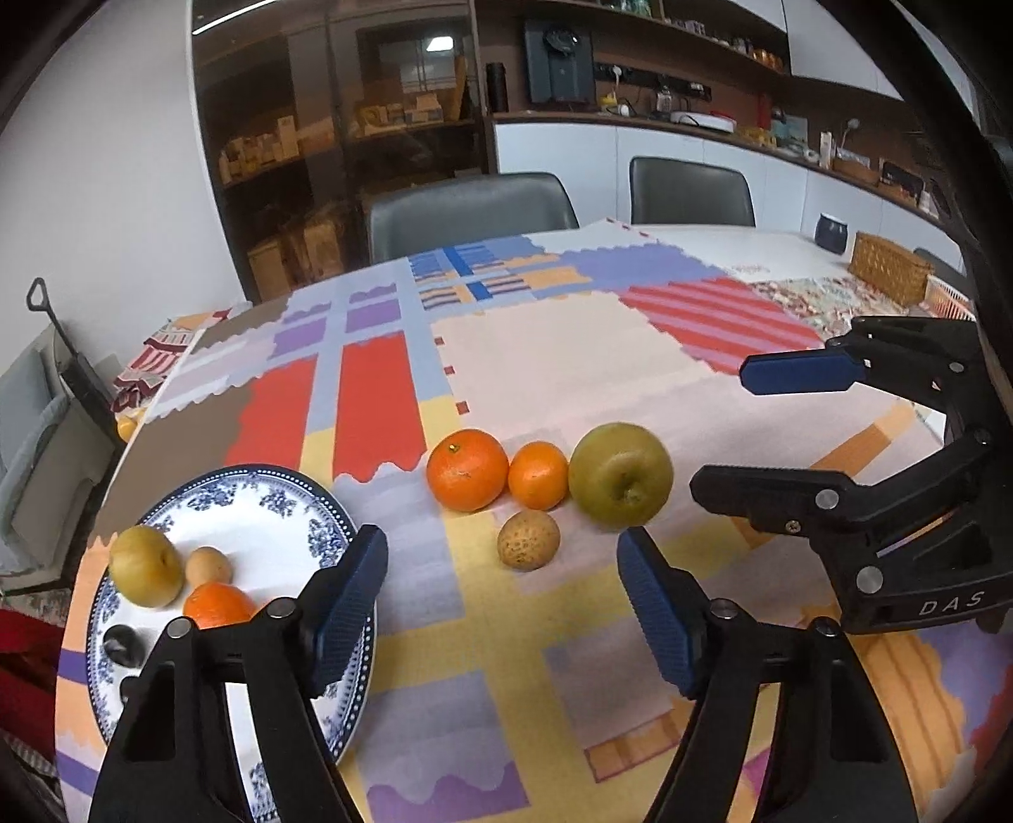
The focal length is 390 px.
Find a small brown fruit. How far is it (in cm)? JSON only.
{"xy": [527, 540], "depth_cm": 15.7}
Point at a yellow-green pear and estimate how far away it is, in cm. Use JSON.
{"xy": [621, 475], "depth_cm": 15.6}
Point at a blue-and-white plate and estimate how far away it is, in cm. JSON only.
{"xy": [266, 507], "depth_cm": 19.4}
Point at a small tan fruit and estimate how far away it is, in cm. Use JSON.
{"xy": [207, 567], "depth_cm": 14.7}
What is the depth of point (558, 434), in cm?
23.2
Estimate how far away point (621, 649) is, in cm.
13.6
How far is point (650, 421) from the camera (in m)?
0.233
